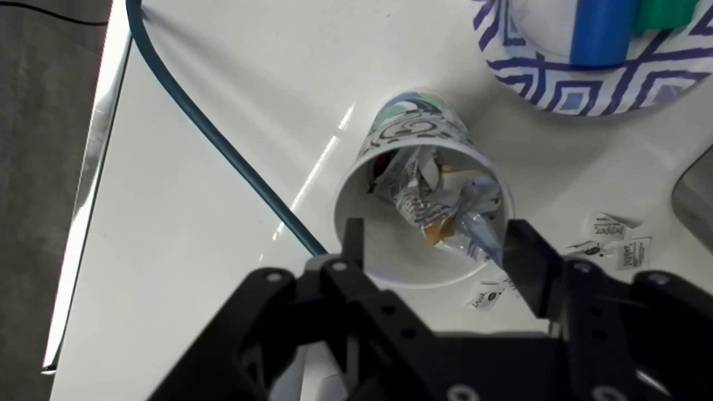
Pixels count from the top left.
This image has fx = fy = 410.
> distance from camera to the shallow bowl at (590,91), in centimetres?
23.9 centimetres.
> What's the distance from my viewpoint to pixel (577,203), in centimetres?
31.3 centimetres.
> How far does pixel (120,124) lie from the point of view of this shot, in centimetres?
31.4 centimetres.
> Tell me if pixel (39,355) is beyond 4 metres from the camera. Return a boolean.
False
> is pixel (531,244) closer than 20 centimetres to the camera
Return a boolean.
True
